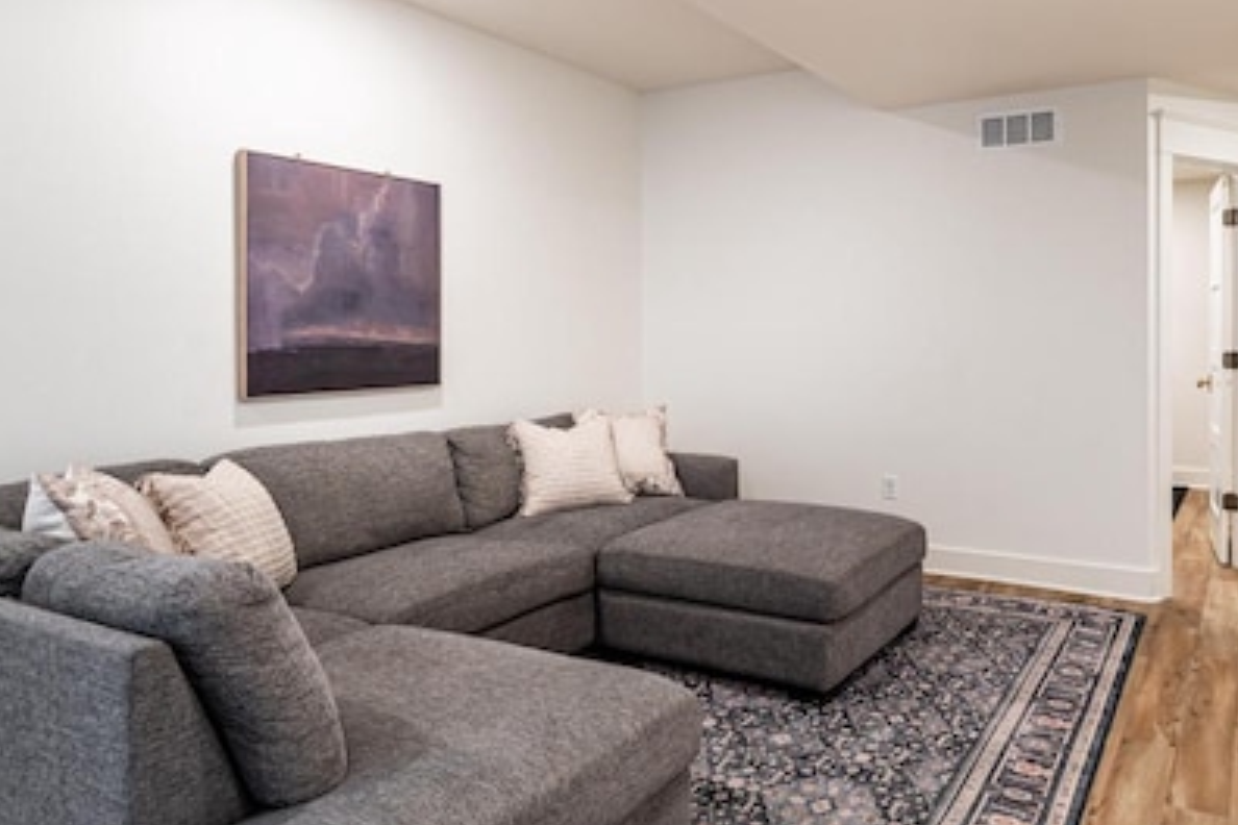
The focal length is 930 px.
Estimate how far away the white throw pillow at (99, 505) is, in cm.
228.7
